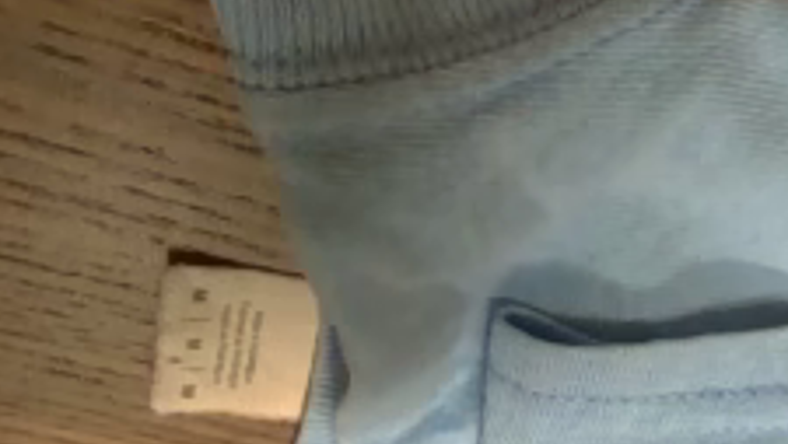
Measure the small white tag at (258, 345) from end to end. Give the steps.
Actual size ≈ 2.2 cm
Opposite edges: (160, 337), (314, 350)
Size in pixels = √((314 − 160)² + (350 − 337)²) = 155 px
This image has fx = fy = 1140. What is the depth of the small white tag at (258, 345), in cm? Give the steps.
Distance from the camera = focal length × actual size ÷ size in pixels = 1140 × 2.2 ÷ 155 = 16.2 cm
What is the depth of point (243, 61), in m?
0.136
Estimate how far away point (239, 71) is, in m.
0.138
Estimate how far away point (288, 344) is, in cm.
16.9
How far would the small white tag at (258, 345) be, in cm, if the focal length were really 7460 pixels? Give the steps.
Distance from the camera = focal length × actual size ÷ size in pixels = 7460 × 2.2 ÷ 155 = 105.9 cm
